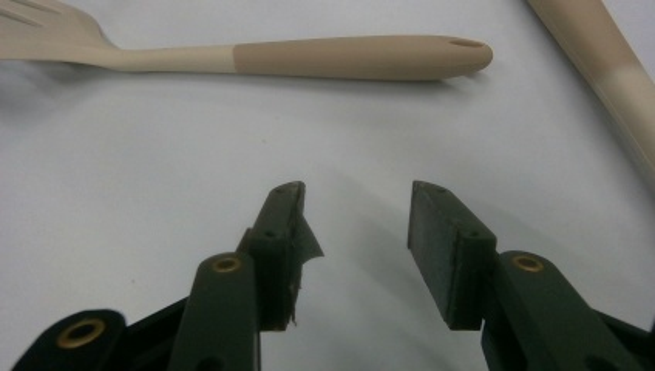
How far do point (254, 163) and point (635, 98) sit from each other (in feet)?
0.52

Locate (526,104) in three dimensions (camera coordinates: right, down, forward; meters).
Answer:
(0.086, -0.035, 0.143)

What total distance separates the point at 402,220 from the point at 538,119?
7.1cm

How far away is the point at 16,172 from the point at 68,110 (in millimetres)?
44

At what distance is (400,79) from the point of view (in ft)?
0.51

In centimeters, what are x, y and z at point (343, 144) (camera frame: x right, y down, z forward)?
(0.8, -1.9, 15.5)

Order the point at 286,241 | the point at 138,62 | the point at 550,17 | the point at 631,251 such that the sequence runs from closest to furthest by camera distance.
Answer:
the point at 286,241
the point at 631,251
the point at 550,17
the point at 138,62

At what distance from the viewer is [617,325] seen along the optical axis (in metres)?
0.06

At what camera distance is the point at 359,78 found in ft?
0.52

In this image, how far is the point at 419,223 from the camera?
0.309 feet

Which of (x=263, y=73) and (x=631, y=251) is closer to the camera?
(x=631, y=251)

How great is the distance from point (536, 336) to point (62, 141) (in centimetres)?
23.5

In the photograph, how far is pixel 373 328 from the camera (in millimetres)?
126

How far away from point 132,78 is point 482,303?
213 mm

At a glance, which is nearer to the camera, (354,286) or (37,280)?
(354,286)

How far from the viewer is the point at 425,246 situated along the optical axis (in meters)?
0.09

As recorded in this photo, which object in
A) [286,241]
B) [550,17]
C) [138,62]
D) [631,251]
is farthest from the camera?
[138,62]

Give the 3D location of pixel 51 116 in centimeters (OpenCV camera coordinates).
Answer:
(-16.3, -4.1, 19.8)

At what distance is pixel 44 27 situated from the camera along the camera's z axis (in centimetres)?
20.5

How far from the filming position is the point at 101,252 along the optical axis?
161 millimetres

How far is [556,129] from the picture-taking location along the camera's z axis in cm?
13.7

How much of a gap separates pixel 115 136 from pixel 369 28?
0.15 meters

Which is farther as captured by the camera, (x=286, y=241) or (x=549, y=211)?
(x=549, y=211)
